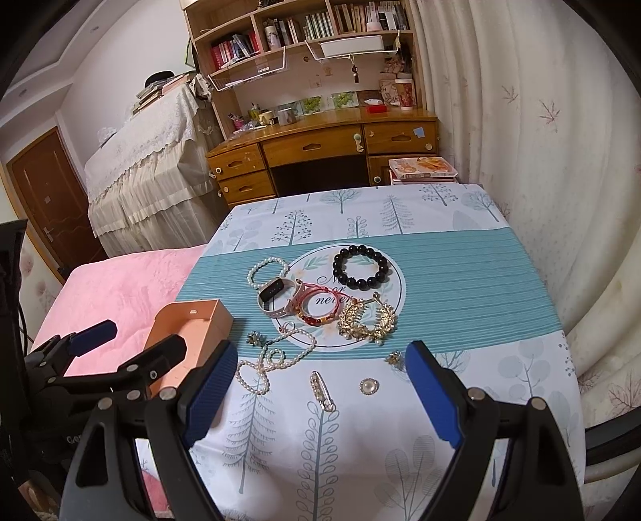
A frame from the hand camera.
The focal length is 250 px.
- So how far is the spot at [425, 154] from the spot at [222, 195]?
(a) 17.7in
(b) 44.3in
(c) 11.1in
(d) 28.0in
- b
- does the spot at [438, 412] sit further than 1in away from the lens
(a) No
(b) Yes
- b
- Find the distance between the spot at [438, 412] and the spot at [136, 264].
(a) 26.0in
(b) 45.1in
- b
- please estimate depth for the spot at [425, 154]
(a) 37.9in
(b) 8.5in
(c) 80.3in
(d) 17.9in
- a
